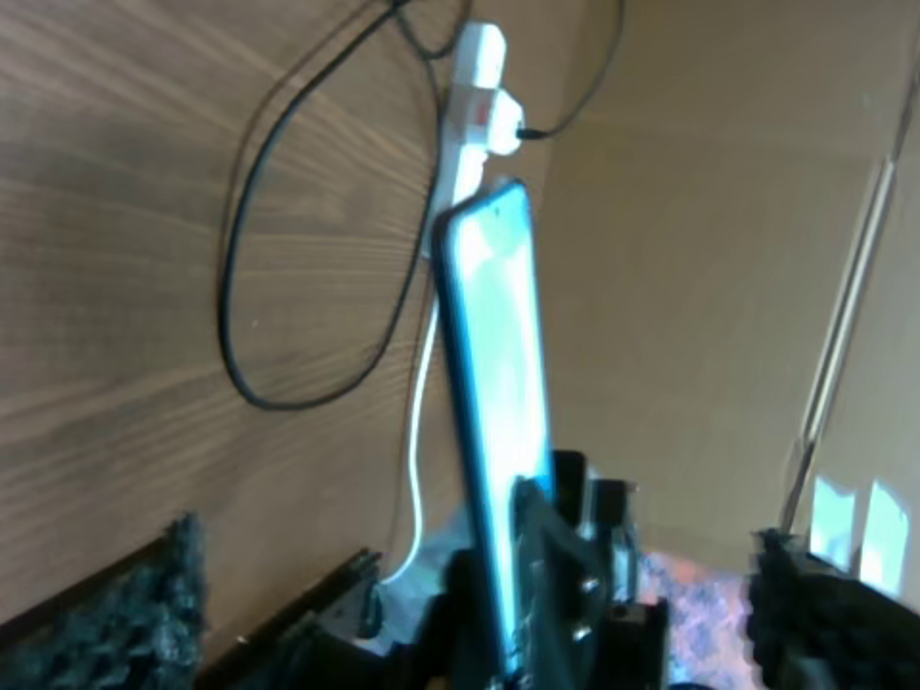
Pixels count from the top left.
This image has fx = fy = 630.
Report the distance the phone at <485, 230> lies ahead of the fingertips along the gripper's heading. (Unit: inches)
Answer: 4.0 in
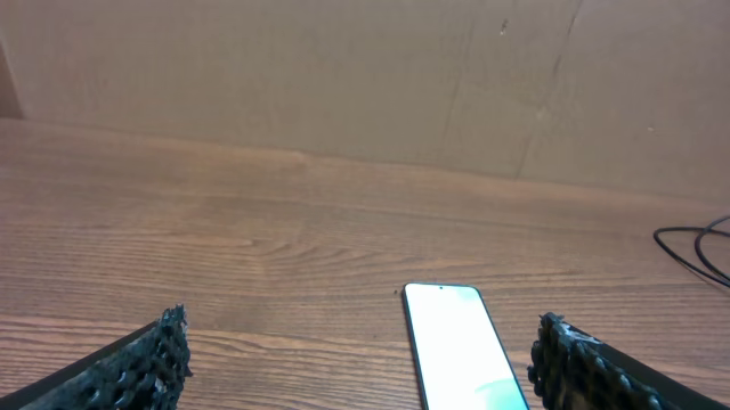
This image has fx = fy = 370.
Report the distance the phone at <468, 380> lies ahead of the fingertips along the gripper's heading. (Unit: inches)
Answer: 4.7 in
